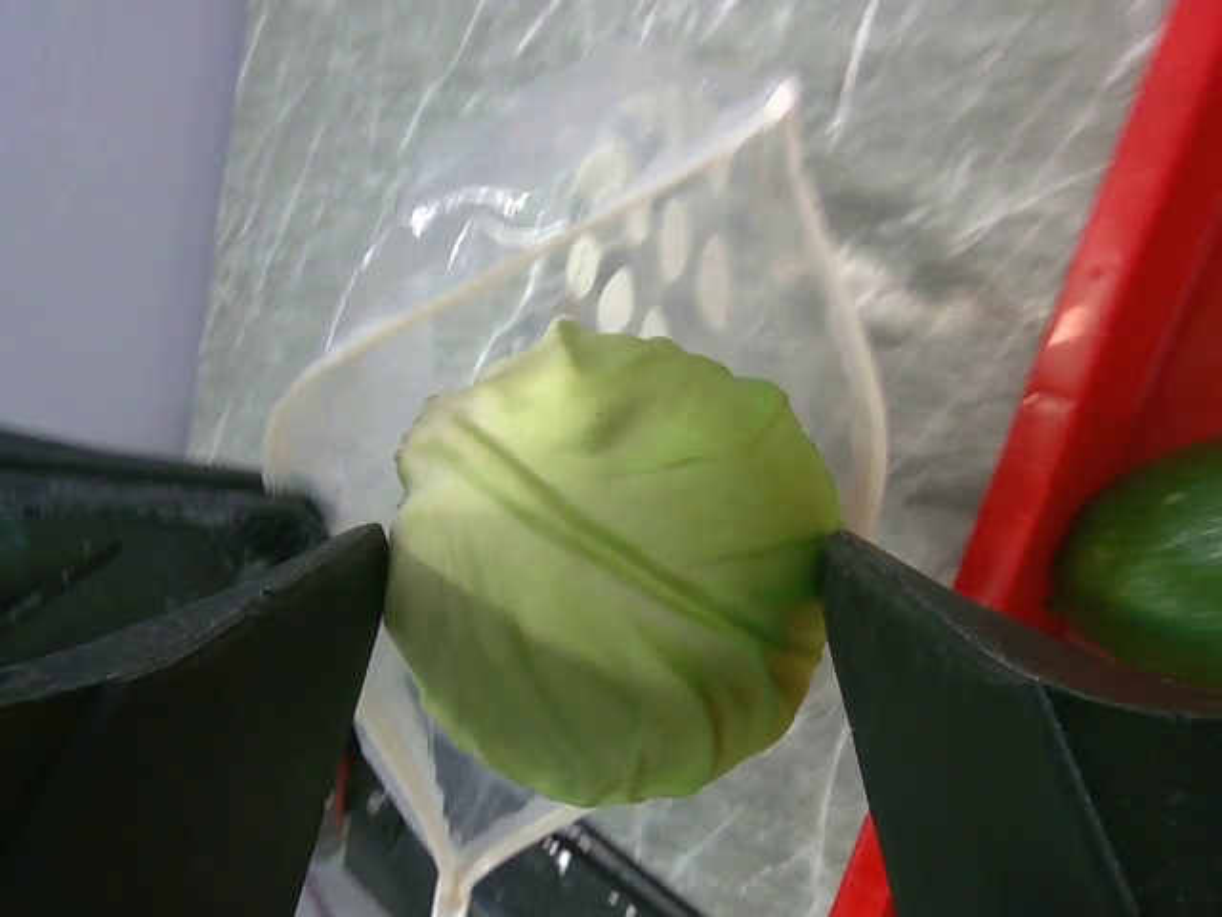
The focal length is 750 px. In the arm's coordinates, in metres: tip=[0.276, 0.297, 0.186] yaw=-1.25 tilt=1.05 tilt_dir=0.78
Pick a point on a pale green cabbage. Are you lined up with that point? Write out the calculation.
Pale green cabbage: at (617, 514)
Where the gripper would land, going straight down: (599, 547)
Offset right in the image ≈ 0.015 m
Offset up in the image ≈ 0.008 m
Image right, in the arm's axes = (cos(yaw), sin(yaw)) = (cos(-1.25), sin(-1.25)) = (0.315, -0.949)
Image up, in the arm's axes = (-sin(yaw), cos(yaw)) = (0.949, 0.315)
Move = offset right * image right + offset up * image up = 0.015 * (0.315, -0.949) + 0.008 * (0.949, 0.315) = (0.012, -0.012) m
New position = tip + move = (0.276, 0.297) + (0.012, -0.012) = (0.288, 0.285) m
Length of the move = sqrt(0.012^2 + (-0.012)^2) = 0.017 m
Lined up (within 0.02 m)? 0.017 < 0.02, so yes
